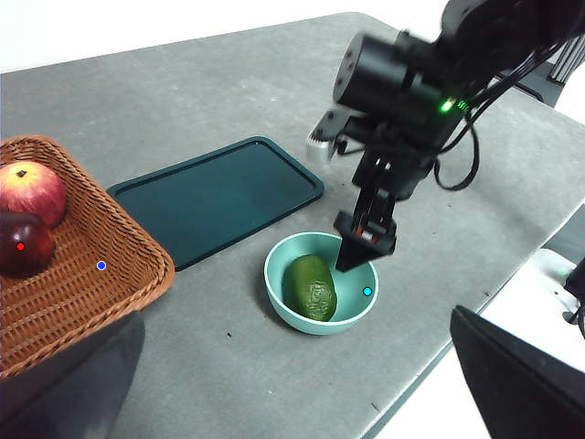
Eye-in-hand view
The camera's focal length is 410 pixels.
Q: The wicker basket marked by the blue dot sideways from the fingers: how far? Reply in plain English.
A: Something like 21.4 cm to the left.
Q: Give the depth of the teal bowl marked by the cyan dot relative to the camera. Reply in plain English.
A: The teal bowl marked by the cyan dot sits about 44.0 cm away.
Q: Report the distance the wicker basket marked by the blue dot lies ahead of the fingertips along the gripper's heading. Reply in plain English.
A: About 30.0 cm along the axis.
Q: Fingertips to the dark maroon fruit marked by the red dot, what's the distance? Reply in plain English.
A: I estimate 38.1 cm.
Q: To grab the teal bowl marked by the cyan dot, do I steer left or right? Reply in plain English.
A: Right.
